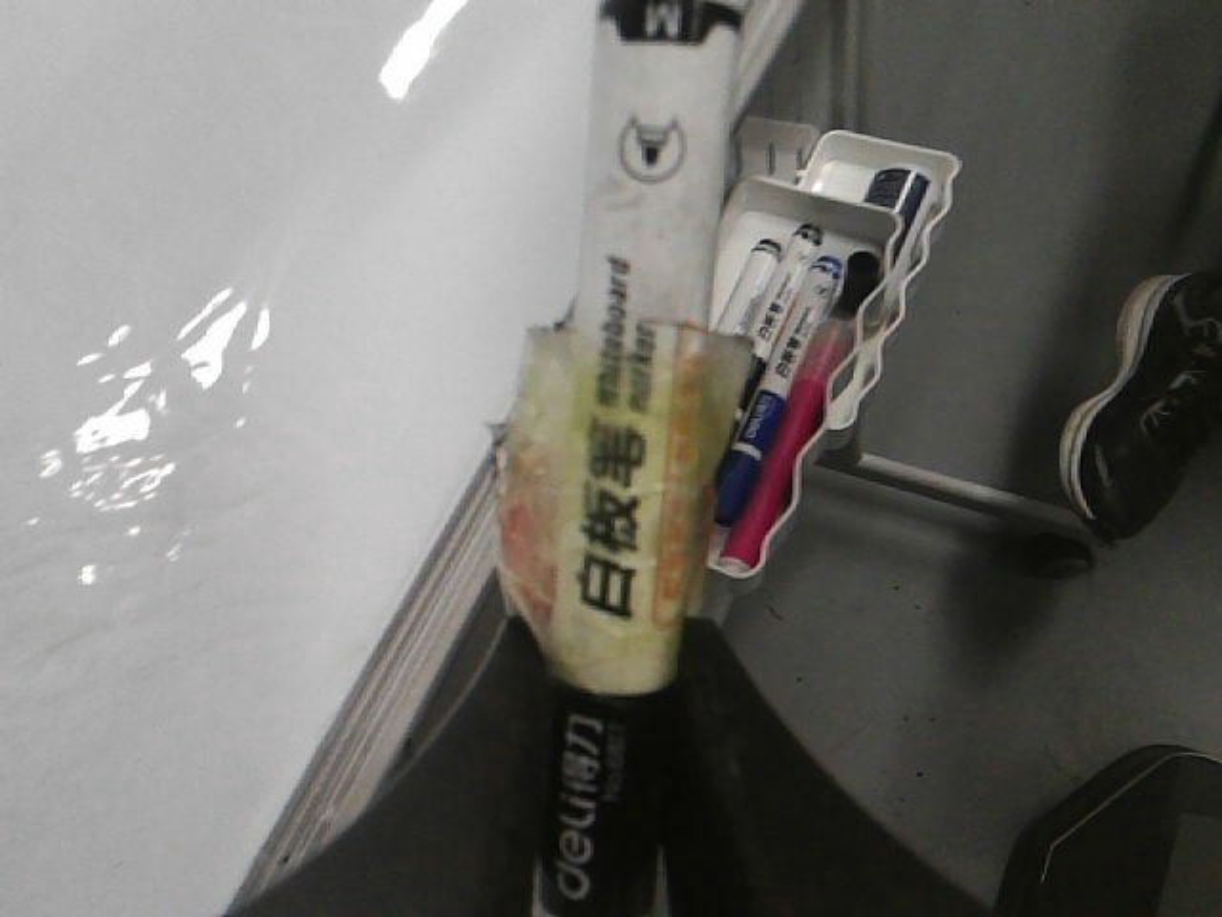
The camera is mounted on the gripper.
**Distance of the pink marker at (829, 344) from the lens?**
around 44.2 cm

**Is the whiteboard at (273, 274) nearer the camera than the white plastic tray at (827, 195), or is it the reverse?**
the whiteboard

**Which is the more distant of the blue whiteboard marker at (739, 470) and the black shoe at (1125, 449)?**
the black shoe

